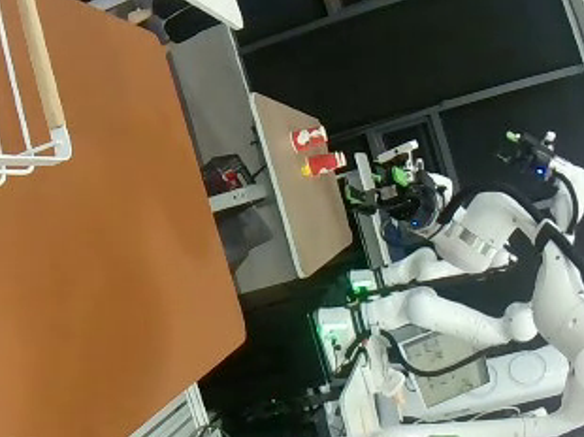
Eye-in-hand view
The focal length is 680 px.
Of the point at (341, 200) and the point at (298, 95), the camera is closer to the point at (341, 200).
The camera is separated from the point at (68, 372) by 2.2 feet.
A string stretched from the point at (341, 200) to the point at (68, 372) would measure 7.6 feet.
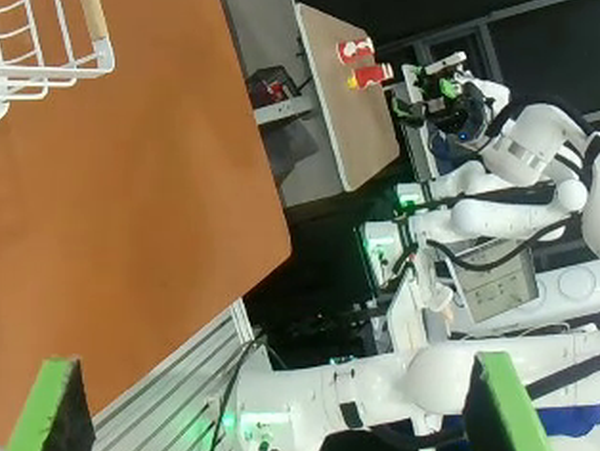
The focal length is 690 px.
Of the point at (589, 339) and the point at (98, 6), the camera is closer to the point at (98, 6).
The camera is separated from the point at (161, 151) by 2.8 feet.
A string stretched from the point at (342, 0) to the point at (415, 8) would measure 1.7 feet.
